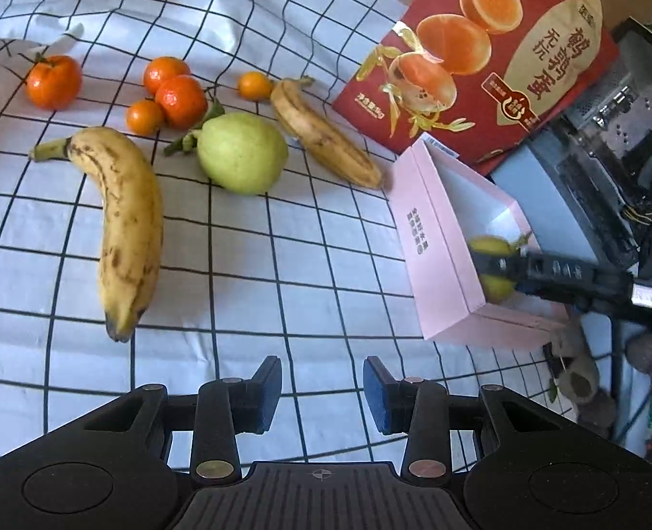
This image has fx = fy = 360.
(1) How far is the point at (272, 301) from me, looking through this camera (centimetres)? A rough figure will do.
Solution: Roughly 23 centimetres from the viewpoint.
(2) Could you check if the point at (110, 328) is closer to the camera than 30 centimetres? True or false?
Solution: true
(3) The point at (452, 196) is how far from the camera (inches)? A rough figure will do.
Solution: Maybe 16 inches.
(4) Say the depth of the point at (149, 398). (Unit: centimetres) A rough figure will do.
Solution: Somewhere near 8 centimetres.
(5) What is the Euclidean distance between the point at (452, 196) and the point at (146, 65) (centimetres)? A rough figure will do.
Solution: Looks like 37 centimetres.
